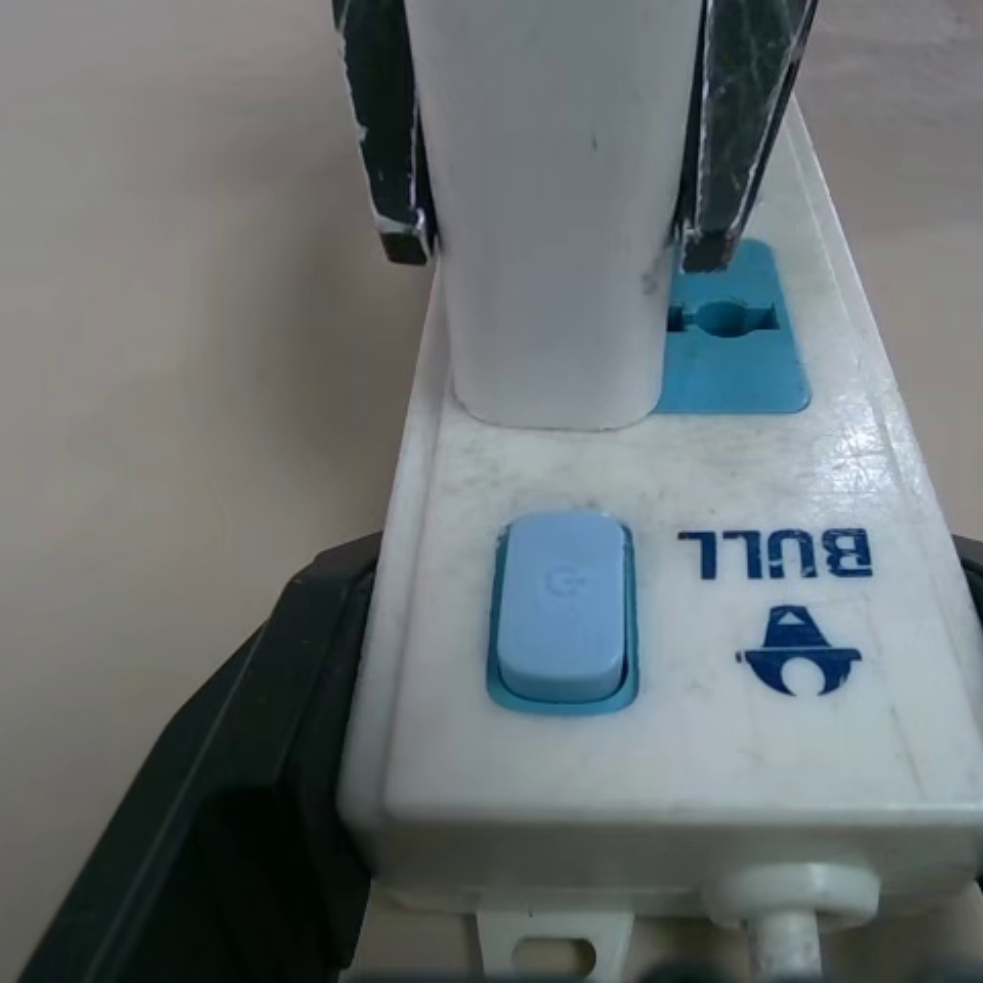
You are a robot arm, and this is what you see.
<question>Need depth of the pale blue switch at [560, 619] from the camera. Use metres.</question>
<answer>0.069m</answer>
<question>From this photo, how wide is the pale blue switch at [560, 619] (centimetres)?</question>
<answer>1.1cm</answer>
